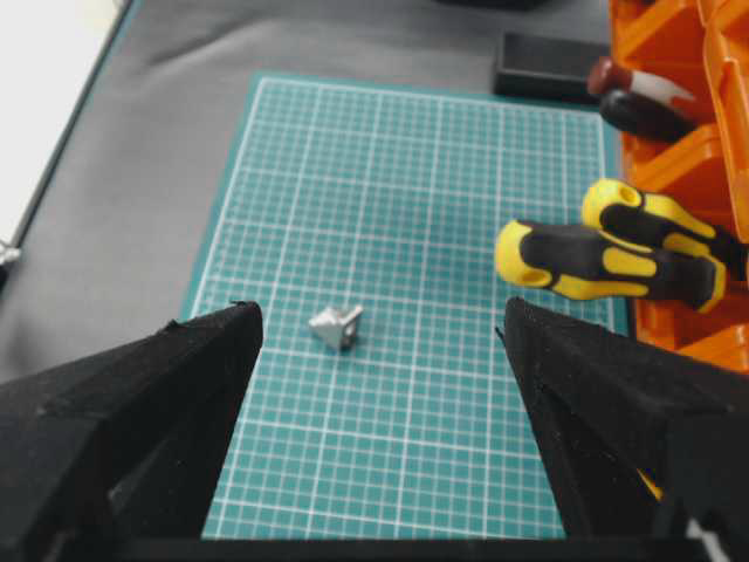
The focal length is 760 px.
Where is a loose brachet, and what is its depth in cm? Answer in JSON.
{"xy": [336, 326], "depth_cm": 45.7}
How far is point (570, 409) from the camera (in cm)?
12.5
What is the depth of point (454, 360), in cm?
47.6
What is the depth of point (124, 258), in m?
0.512
